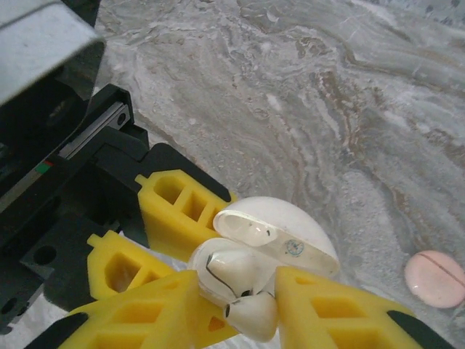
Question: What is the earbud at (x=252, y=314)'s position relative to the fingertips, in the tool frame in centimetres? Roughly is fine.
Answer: 0 centimeters to the right, 0 centimeters down and 1 centimeter back.

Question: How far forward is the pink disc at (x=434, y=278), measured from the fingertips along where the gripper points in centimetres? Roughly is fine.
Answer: Approx. 12 centimeters.

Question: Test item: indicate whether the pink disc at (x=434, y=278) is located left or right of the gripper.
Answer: Right.

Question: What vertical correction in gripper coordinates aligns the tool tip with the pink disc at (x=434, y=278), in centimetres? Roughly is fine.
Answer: The up/down move of the end effector in its own frame that lines it up with the pink disc at (x=434, y=278) is 12 centimeters down.

